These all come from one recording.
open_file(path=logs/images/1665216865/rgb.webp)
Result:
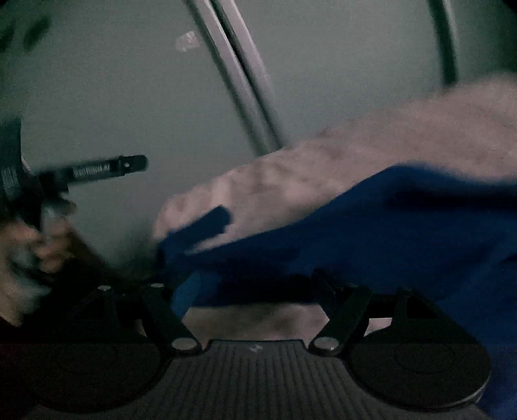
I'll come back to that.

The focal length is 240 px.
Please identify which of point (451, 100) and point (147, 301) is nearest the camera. point (147, 301)
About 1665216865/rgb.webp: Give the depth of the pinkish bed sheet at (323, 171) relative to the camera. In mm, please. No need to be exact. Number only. 265
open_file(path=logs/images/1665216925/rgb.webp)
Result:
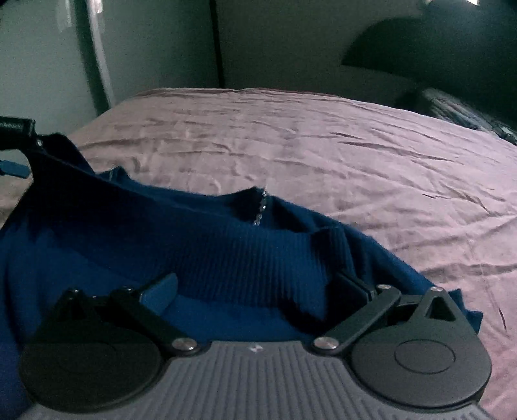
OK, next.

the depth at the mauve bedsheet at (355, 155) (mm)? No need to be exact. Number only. 262
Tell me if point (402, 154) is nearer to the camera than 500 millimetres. yes
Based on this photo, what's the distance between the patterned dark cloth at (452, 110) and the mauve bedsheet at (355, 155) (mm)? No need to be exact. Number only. 700
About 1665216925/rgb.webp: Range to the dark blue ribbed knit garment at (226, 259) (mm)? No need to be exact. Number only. 143
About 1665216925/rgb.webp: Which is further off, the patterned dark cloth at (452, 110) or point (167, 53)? point (167, 53)
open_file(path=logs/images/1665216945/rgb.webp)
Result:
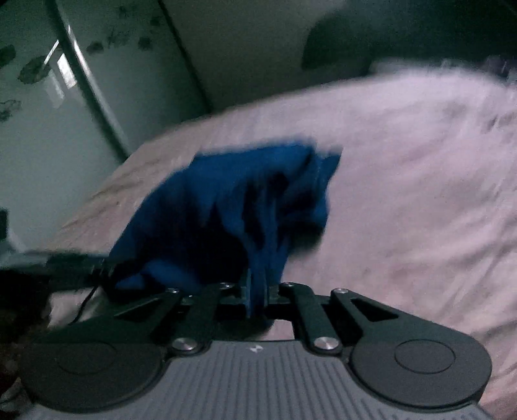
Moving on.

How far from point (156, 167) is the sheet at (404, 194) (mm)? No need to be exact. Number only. 542
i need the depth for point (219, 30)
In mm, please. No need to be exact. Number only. 1219
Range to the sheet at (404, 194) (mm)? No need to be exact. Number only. 215
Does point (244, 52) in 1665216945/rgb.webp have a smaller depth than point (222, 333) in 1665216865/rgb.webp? no
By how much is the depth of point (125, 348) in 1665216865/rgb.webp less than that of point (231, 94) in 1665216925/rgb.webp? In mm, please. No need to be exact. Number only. 406
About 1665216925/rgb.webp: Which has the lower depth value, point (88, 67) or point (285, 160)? point (285, 160)
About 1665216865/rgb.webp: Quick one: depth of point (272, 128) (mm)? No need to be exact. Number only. 647
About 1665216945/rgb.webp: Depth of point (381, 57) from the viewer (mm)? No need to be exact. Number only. 1080
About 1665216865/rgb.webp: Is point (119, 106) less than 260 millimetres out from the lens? no
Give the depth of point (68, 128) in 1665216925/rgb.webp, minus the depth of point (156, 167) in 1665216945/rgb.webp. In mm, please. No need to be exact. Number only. 84
